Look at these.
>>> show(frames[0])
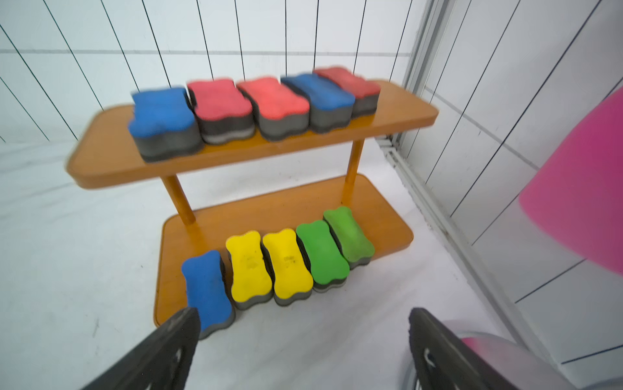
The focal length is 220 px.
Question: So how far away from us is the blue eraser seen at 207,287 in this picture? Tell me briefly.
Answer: The camera is 20.3 centimeters from the blue eraser seen at 207,287.

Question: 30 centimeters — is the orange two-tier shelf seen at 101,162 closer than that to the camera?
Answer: yes

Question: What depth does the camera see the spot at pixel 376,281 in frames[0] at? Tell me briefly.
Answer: About 24.7 centimeters from the camera.

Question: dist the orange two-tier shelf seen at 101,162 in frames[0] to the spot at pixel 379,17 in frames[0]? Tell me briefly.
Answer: They're about 43.0 centimeters apart.

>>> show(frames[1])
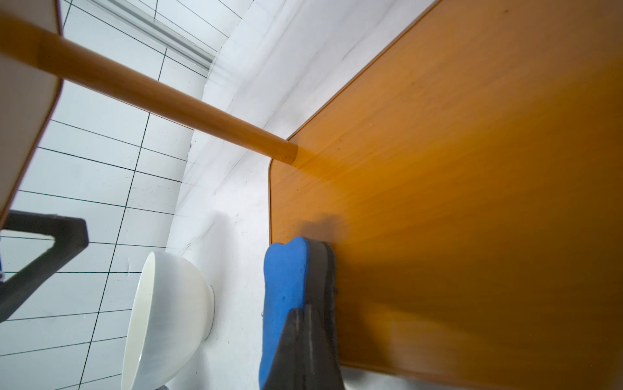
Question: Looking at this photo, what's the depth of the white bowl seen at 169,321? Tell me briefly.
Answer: I'd say 18.6 centimeters.

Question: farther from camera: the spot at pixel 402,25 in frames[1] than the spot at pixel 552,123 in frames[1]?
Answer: yes

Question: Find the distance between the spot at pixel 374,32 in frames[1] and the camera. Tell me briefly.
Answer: Close to 13.8 centimeters.

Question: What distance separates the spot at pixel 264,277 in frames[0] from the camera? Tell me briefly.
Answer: About 21.2 centimeters.

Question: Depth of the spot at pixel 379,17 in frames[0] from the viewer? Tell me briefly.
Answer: Maybe 36.5 centimeters.

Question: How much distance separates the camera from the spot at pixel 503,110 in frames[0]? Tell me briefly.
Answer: It's roughly 28.9 centimeters from the lens.

